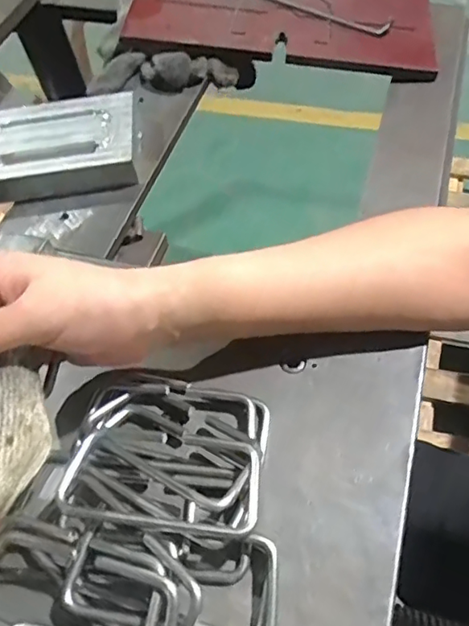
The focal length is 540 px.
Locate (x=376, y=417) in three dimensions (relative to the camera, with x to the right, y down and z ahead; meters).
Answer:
(0.086, 0.063, 0.325)

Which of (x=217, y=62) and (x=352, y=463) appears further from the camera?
(x=217, y=62)

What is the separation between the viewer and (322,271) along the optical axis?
1.041ft

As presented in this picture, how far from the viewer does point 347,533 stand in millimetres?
288

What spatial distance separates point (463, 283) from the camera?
31.8 centimetres

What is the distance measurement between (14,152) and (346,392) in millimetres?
337

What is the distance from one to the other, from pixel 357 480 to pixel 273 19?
0.47 m

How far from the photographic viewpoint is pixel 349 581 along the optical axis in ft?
0.91

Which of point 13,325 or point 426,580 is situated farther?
point 426,580

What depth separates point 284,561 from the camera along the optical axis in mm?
284

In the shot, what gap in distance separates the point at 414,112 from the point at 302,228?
986 mm

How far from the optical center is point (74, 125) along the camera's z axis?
0.47m

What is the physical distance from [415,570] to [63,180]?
0.46 m

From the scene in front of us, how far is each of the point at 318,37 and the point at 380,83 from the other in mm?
78

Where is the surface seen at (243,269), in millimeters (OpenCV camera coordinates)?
(5, -25, 313)

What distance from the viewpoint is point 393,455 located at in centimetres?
31.0

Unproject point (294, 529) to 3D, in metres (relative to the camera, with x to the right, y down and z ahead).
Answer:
(0.033, 0.116, 0.292)

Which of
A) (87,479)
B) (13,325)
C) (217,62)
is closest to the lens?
(13,325)

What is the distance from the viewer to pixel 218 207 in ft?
4.72

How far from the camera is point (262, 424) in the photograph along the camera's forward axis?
325mm

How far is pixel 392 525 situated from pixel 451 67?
0.47m

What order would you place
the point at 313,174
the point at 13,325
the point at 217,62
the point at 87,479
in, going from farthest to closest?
the point at 313,174 > the point at 217,62 > the point at 87,479 > the point at 13,325

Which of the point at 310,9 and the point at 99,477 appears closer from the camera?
the point at 99,477
